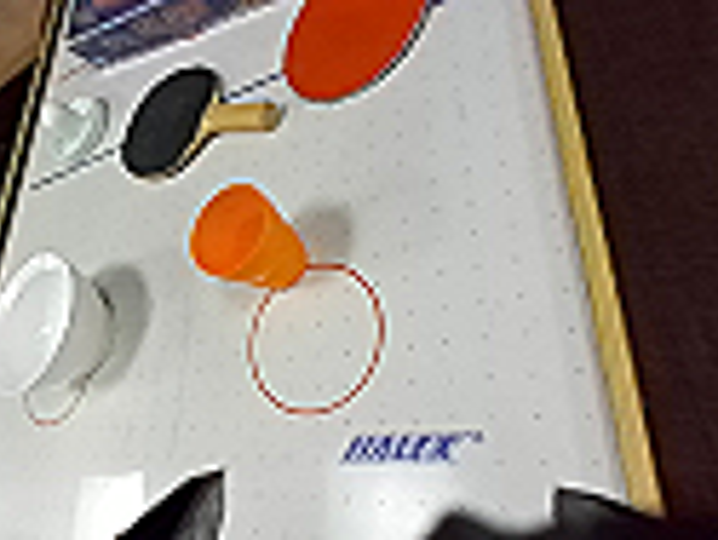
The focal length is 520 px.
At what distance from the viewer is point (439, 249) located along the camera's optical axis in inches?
15.19

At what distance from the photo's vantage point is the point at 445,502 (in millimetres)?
327

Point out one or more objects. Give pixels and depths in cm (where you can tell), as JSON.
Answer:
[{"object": "tan handle", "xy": [244, 117], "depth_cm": 51.2}, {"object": "white bowl", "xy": [37, 324], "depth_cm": 54.6}, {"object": "flat bright orange round", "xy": [353, 37], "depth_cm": 49.3}, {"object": "clear glass bowl", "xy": [77, 123]}, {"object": "small orange cup-shaped bowl", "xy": [249, 238]}]

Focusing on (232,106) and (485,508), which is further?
(232,106)

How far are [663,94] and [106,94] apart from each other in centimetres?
107.1

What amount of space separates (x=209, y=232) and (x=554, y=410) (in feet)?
0.921

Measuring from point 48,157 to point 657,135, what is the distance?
113.1cm

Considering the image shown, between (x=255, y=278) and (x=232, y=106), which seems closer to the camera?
(x=255, y=278)

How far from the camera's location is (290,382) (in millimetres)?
409

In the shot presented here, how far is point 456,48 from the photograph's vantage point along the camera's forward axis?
0.438 m

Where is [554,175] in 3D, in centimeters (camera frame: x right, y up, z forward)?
(13.0, 6.4, 36.3)

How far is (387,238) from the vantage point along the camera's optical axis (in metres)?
0.411

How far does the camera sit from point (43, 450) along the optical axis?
0.529 meters

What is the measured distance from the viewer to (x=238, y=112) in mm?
519

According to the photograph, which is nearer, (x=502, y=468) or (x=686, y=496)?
(x=502, y=468)

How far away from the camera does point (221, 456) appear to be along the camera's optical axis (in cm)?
41.7

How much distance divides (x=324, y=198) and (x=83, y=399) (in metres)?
0.337

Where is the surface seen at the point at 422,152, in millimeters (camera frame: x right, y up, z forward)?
(50, 94, 422)
